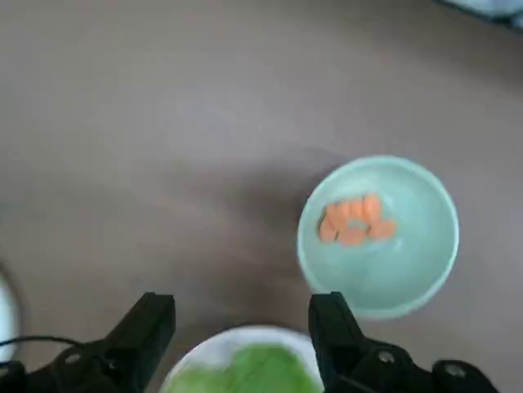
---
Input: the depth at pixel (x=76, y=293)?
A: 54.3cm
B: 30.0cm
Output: B: 30.0cm
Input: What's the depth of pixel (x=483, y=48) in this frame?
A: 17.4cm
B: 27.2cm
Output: B: 27.2cm
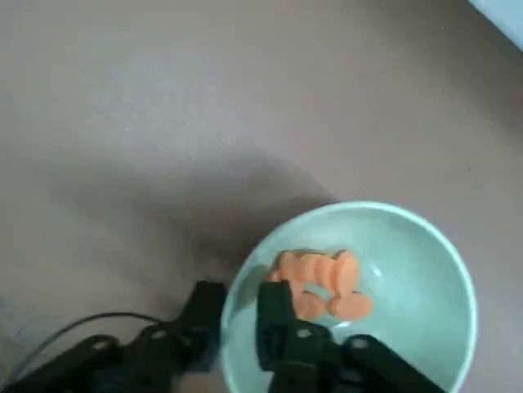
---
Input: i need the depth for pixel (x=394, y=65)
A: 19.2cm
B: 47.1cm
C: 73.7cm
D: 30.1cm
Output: A: 19.2cm
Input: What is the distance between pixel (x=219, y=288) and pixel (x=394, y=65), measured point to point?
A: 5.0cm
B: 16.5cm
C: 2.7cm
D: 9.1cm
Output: B: 16.5cm
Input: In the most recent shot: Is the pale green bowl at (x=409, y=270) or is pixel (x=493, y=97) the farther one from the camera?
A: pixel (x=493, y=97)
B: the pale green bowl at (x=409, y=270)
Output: A: pixel (x=493, y=97)
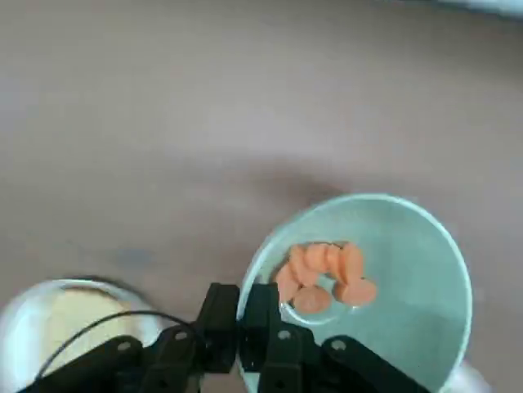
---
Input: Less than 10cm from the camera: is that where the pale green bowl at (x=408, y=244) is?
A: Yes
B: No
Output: B: No
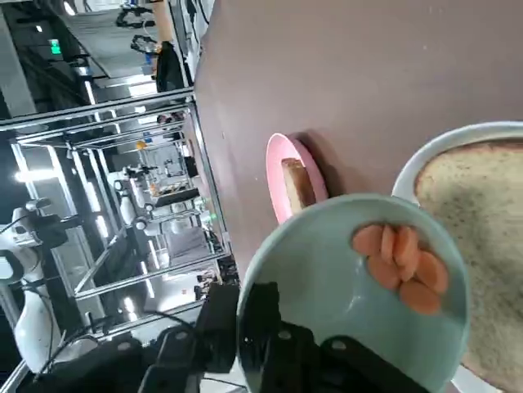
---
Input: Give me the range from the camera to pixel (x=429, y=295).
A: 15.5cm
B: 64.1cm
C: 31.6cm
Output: A: 15.5cm
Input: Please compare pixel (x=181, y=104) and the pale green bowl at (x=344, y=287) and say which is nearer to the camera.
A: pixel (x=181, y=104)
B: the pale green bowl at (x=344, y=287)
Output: B: the pale green bowl at (x=344, y=287)
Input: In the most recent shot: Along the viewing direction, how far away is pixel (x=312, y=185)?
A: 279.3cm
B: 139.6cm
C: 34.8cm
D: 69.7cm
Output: C: 34.8cm
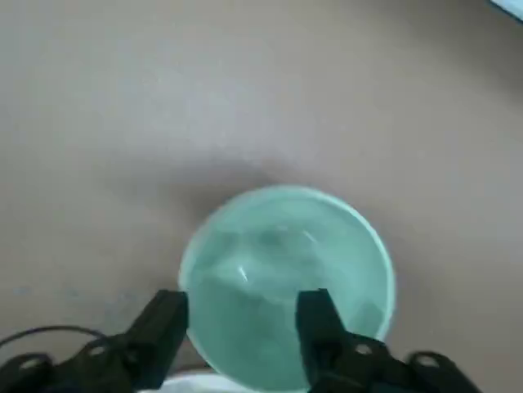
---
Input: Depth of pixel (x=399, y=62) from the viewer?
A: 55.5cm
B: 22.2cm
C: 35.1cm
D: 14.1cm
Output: B: 22.2cm
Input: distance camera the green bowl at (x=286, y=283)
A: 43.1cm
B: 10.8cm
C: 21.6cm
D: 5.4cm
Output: C: 21.6cm
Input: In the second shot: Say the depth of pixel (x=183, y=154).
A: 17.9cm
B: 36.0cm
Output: A: 17.9cm
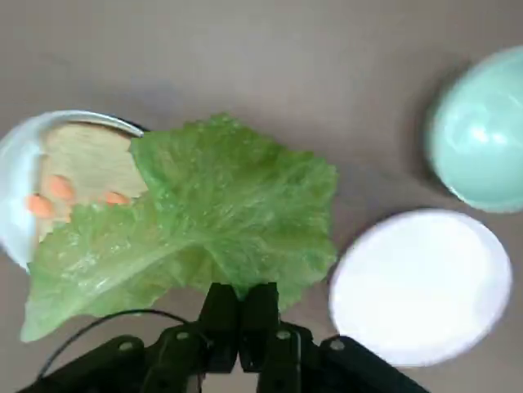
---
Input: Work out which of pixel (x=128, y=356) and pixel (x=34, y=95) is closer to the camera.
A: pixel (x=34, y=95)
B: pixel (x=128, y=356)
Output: B: pixel (x=128, y=356)
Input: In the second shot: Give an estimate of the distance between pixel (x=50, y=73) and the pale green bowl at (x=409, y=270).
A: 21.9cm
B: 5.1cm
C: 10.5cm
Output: A: 21.9cm
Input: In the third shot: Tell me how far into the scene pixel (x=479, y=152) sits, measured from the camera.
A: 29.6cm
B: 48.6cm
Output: A: 29.6cm
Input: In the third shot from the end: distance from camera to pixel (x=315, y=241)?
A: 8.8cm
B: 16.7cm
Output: B: 16.7cm
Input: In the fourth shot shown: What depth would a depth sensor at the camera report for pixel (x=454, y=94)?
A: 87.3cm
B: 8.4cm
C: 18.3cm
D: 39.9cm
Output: C: 18.3cm
